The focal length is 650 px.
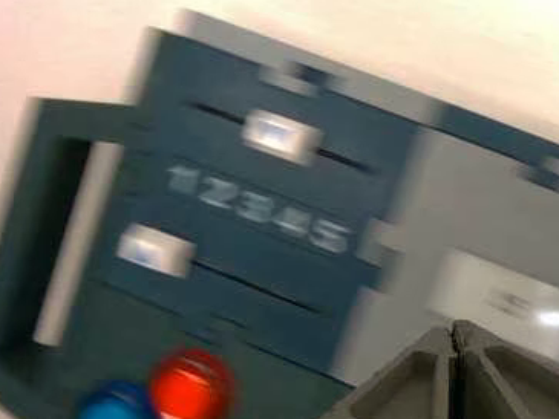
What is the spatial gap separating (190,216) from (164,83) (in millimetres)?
51

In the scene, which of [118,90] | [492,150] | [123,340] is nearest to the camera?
[492,150]

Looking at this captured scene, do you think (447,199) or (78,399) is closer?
(447,199)

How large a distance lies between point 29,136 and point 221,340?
0.11 m

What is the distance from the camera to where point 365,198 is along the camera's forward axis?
0.24 meters

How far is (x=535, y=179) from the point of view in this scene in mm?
219

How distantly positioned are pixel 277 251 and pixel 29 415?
0.402 feet

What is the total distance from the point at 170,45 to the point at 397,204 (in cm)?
10.4

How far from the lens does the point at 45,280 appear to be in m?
0.30

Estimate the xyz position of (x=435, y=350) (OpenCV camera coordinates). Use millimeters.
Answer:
(28, 25, 112)

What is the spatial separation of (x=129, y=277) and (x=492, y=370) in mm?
190

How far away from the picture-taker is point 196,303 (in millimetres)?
258

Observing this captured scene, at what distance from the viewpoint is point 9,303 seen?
0.29 metres

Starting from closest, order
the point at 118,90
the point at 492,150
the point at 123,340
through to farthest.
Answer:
the point at 492,150 → the point at 123,340 → the point at 118,90

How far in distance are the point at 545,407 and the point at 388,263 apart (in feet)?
0.49

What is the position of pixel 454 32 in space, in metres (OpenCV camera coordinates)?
(0.086, -0.087, 0.314)

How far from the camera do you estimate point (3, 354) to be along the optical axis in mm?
292

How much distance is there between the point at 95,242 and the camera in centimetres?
27.0

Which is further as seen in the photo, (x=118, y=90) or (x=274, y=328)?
(x=118, y=90)

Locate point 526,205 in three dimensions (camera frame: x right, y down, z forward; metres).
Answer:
(0.087, -0.002, 0.219)

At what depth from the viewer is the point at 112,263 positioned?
0.879 ft

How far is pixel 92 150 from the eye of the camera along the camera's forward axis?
292mm

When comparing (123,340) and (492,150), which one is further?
(123,340)
